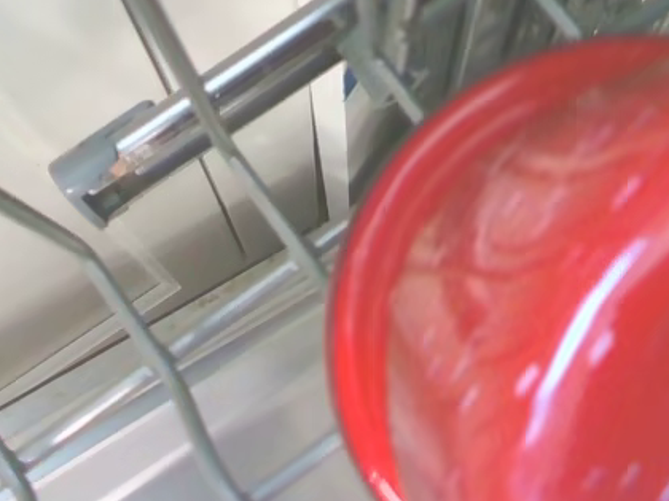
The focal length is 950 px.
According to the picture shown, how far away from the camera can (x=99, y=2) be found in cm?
29.5

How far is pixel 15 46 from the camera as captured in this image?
29.3cm

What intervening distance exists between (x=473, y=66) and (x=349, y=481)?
0.245m

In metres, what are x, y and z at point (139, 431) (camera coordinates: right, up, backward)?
(-0.097, -0.091, -0.474)

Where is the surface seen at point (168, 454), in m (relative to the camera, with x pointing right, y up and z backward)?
(-0.084, -0.103, -0.478)

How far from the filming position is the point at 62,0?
0.285 metres

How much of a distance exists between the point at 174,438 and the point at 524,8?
26.6 cm

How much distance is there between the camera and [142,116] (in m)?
0.214

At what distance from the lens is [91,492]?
1.541 feet

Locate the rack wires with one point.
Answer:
(155, 358)

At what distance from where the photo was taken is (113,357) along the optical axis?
0.486 metres

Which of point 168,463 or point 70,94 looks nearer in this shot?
point 70,94

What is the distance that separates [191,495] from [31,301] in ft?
0.439

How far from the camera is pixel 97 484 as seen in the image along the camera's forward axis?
1.542 feet

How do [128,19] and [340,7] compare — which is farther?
[128,19]

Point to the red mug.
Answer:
(609, 344)

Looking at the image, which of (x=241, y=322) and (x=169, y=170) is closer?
(x=169, y=170)

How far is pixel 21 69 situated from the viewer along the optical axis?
0.305 metres

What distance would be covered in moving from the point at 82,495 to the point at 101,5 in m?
0.266
